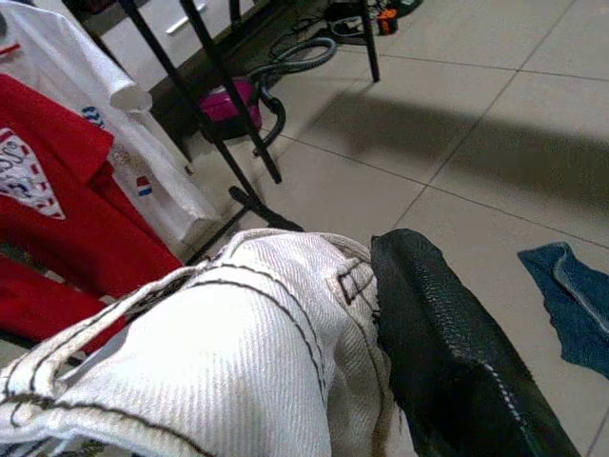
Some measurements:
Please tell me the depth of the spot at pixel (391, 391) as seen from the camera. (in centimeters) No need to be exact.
8cm.
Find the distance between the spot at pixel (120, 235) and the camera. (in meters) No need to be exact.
0.80m.
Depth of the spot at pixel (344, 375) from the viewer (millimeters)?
77mm.
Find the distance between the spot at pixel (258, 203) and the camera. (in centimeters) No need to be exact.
113cm.
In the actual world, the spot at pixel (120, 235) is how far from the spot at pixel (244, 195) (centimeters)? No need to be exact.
47cm.
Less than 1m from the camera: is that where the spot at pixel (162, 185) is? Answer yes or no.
Yes.
